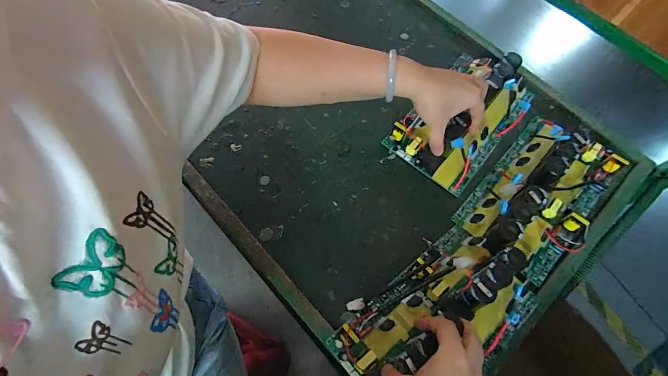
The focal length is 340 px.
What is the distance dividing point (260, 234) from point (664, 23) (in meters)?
0.547

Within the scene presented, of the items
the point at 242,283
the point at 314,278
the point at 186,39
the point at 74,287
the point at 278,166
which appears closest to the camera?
the point at 74,287

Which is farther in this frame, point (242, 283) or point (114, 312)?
point (242, 283)

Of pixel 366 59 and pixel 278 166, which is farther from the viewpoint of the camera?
pixel 278 166

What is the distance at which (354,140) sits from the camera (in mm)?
533

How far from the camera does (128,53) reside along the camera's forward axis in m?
0.221

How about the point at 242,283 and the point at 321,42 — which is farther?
the point at 242,283

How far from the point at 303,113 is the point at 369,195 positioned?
6.74 inches

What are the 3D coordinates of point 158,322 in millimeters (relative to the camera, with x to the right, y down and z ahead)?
(-131, 101, 256)

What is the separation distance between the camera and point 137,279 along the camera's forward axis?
23.1 centimetres

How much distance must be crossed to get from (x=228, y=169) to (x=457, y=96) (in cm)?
33.0

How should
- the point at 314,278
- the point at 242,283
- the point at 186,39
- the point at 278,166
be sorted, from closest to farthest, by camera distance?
the point at 186,39
the point at 314,278
the point at 278,166
the point at 242,283

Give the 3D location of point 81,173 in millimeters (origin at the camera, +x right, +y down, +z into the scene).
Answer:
(-143, -8, 193)

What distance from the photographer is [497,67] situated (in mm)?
527

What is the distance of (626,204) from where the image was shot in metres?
0.496

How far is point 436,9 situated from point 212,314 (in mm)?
652

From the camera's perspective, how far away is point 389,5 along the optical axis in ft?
2.126

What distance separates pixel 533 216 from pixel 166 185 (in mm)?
418

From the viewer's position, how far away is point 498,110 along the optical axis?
54.0 cm

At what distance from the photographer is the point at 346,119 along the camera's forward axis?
545mm

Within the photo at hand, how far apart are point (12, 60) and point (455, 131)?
45.4 cm

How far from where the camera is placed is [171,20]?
0.859ft

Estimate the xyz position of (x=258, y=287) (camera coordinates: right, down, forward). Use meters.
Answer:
(-0.224, 0.295, 1.014)
